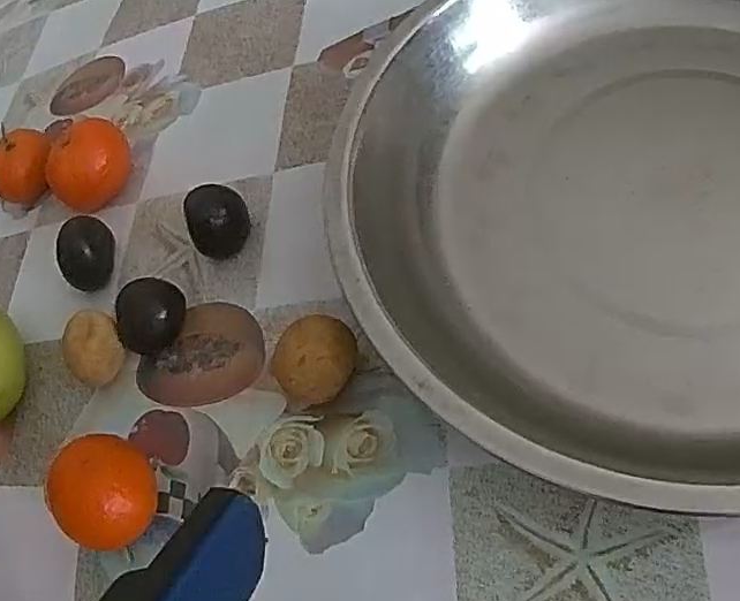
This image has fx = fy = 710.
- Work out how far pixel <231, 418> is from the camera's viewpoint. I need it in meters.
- Around 0.230 m.
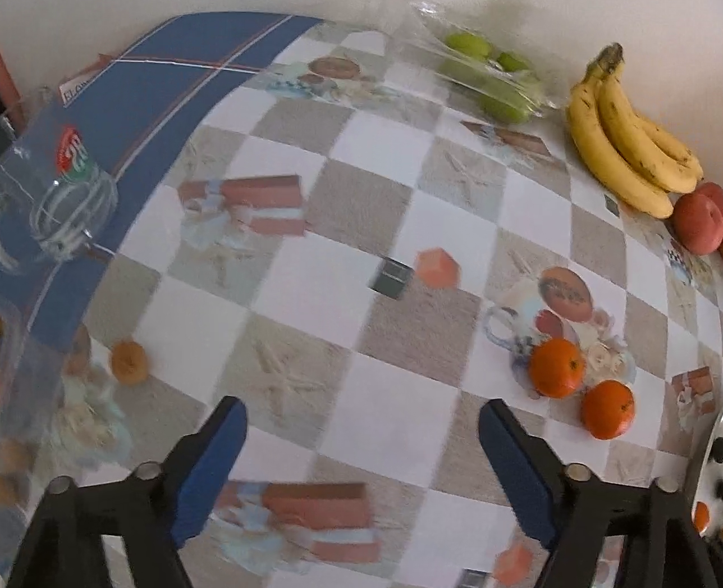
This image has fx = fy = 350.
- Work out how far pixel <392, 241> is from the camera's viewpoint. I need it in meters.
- Around 0.225 m.
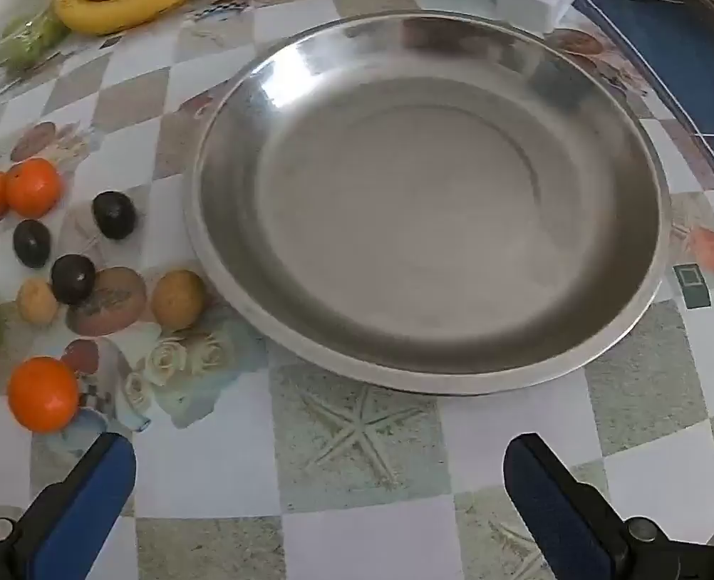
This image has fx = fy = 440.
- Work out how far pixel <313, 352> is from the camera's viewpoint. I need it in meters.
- Around 0.149 m.
